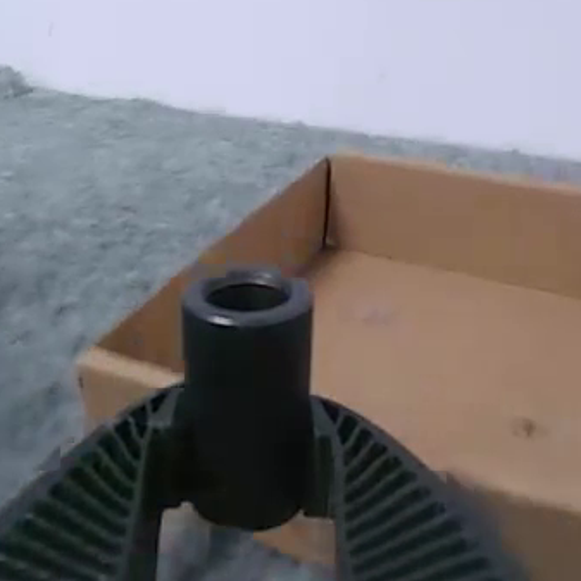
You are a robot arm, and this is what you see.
* **est. length of the black sleeve:** 4 cm
* **breadth of the black sleeve:** 2 cm
* **farther item, the cardboard box vs the black sleeve:** the cardboard box
